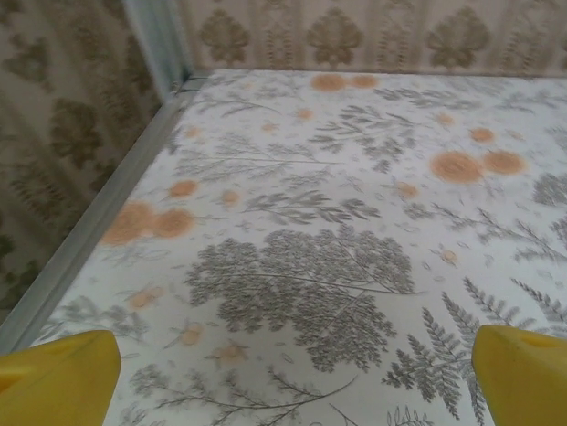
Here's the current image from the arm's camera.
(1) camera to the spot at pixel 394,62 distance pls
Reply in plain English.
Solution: The spot at pixel 394,62 sits 0.436 m from the camera.
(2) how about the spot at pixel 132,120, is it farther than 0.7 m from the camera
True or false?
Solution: False
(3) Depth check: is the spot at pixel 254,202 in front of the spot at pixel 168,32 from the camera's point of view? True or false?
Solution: True
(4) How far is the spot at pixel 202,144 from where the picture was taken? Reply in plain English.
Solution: The image puts the spot at pixel 202,144 at a depth of 0.353 m.
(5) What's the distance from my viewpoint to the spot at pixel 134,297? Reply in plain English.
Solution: The spot at pixel 134,297 appears at a camera distance of 0.246 m.
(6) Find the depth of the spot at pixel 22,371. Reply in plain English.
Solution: The distance between the lens and the spot at pixel 22,371 is 0.071 m.
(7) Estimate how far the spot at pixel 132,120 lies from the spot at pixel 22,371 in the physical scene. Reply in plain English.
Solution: The estimated distance from the spot at pixel 132,120 to the spot at pixel 22,371 is 0.418 m.
